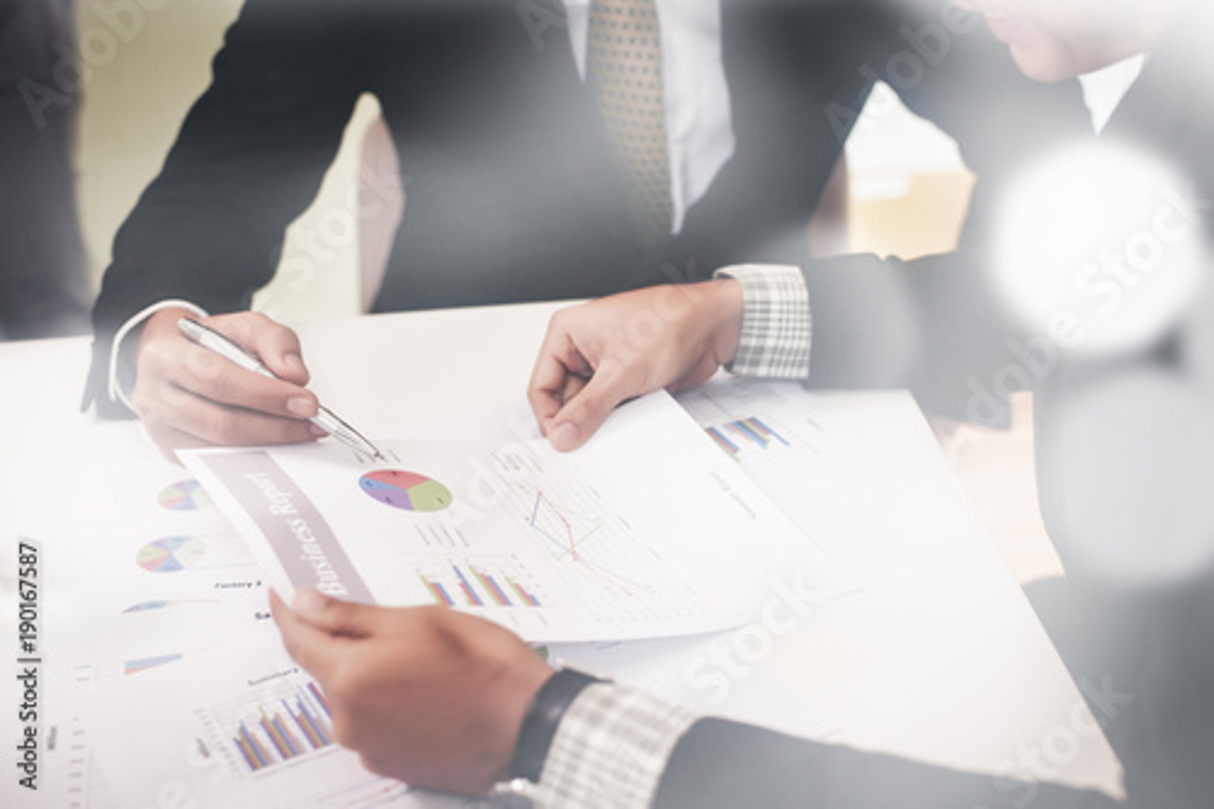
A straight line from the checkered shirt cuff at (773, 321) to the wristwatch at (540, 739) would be 33.8 centimetres long.
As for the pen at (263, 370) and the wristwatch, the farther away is the pen.
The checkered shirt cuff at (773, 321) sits 76.7 centimetres from the camera.
